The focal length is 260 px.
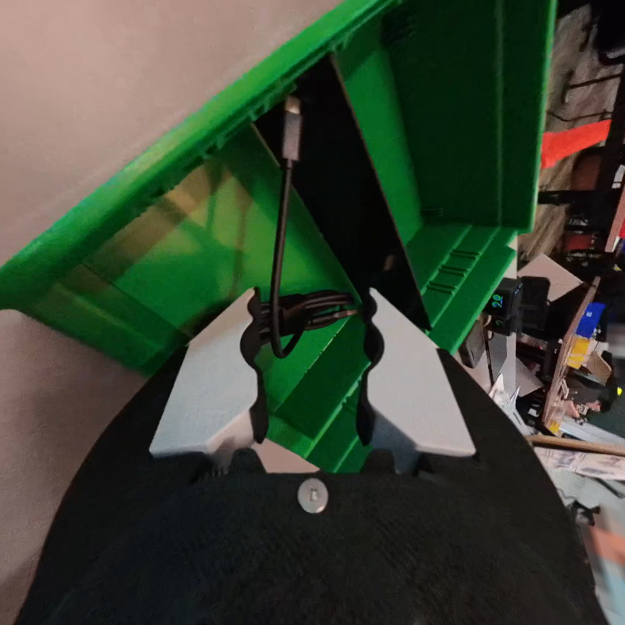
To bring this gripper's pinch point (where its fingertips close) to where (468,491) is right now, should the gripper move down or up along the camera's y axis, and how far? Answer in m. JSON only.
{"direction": "down", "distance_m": 0.051}

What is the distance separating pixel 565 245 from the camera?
4.20m

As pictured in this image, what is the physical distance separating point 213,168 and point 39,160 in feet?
0.25

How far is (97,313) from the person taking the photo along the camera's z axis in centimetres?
10.1

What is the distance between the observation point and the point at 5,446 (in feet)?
0.44

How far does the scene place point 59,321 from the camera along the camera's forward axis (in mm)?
94

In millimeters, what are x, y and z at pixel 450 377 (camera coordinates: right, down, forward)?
(42, 20, 79)

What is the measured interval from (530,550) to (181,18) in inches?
9.00

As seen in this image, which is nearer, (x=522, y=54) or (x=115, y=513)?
(x=115, y=513)

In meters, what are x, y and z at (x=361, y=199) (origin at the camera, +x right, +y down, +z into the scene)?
(0.029, -0.066, 0.153)

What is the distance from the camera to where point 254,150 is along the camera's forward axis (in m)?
0.17

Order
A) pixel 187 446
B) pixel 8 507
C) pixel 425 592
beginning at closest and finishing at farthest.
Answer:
pixel 425 592 → pixel 187 446 → pixel 8 507

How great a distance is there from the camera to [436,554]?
1.68 inches

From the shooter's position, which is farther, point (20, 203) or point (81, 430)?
point (81, 430)

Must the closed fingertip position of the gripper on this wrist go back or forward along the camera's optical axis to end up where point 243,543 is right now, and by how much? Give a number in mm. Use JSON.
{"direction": "back", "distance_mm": 109}

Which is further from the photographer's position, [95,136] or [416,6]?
[416,6]

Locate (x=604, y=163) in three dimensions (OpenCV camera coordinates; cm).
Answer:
(143.0, -72.8, 128.5)

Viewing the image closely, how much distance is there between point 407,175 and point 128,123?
23.6cm

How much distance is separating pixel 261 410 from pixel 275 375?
0.16 metres

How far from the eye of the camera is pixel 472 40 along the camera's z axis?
6.90 inches

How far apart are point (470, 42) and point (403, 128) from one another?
0.232 ft

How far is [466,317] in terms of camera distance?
222 millimetres

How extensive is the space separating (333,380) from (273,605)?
0.20 m

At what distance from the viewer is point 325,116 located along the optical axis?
123 mm

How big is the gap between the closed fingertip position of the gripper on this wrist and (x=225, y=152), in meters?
0.10

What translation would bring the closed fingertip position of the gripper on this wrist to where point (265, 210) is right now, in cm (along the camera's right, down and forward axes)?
(-3.3, -5.6, 2.9)

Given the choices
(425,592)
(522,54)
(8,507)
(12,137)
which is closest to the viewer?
(425,592)
